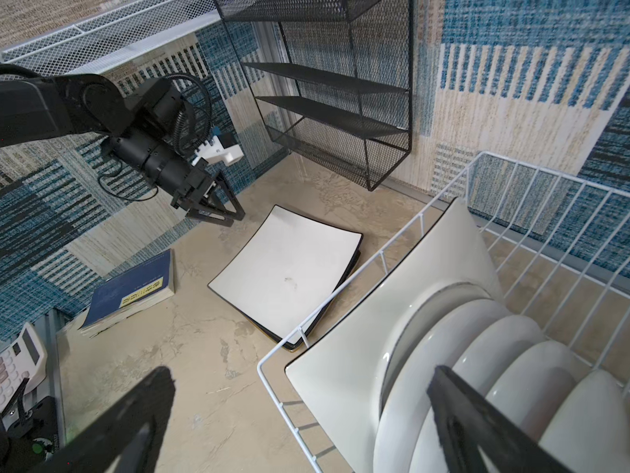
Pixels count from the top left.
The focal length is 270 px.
1. the depth at pixel (205,271) (cm)? Digits only.
55.6
2. i need the depth for the blue book near (133,291)
I need it in cm. Digits only.
54.2
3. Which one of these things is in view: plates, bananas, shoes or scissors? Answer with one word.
Plates
4. Of pixel (263,317) and pixel (79,291), is the latter farther from the camera? Return a boolean.
True
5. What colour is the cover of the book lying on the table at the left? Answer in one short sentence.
The book's cover is dark blue.
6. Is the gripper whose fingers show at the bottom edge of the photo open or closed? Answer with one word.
Open
7. What's the 3D distance the blue book near (133,291) to pixel (337,37) (cm)? Digits only.
63.8
